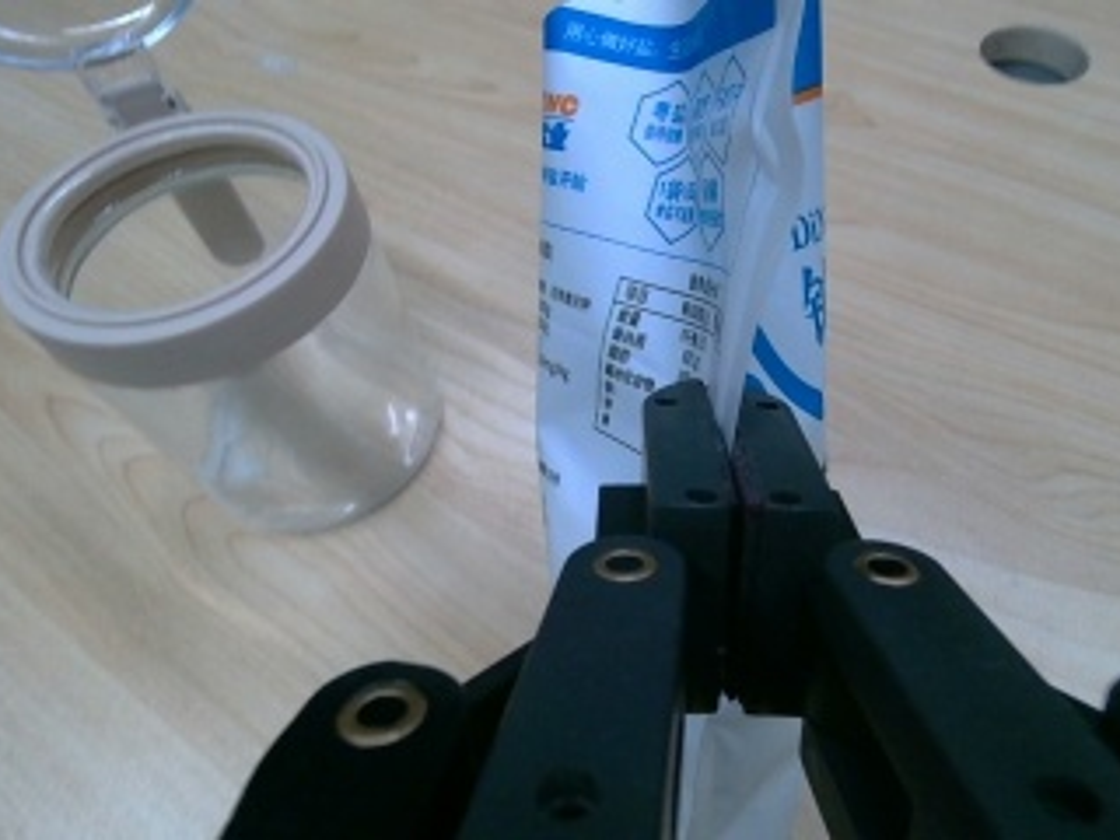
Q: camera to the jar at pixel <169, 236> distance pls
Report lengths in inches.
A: 12.1 inches
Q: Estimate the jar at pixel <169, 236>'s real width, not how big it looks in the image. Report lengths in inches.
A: 3.0 inches
